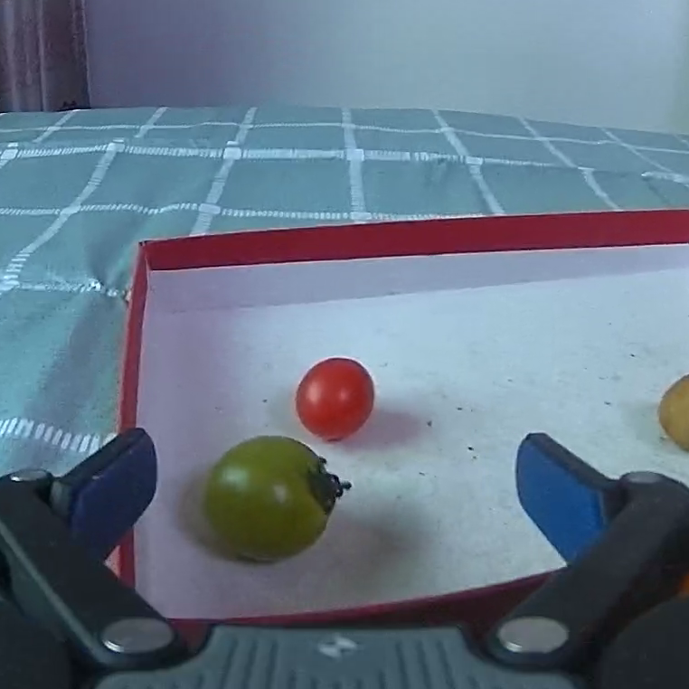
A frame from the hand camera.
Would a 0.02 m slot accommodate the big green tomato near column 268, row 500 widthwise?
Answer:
Nope.
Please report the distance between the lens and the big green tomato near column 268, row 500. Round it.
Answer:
16 cm or so.
